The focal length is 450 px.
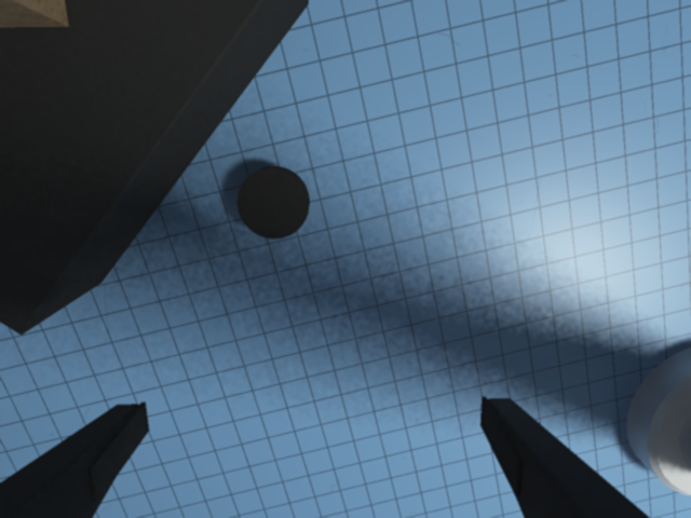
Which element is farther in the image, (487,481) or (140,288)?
(487,481)

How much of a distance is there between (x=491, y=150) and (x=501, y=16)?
6.0 centimetres

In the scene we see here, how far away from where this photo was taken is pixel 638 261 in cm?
24.0

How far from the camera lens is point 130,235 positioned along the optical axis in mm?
207

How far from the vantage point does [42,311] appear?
16.6 cm

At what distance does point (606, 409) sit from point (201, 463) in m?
0.236

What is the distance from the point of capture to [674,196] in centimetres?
23.2

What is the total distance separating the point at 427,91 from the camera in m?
0.212

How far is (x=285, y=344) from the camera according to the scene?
240 mm

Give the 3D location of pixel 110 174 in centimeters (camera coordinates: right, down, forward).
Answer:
(-7.9, -2.8, 15.0)

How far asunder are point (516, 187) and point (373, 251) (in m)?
0.079

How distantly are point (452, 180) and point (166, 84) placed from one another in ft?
0.450

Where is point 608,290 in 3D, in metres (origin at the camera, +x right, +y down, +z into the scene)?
(0.143, 0.017, 0.243)

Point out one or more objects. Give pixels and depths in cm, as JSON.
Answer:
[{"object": "box", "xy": [110, 130], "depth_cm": 14.7}, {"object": "cap", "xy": [273, 202], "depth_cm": 20.8}]

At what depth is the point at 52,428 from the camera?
0.799 feet

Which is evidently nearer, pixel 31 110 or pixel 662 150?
pixel 31 110

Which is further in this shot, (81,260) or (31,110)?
(81,260)

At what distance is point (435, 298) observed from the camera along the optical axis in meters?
0.238
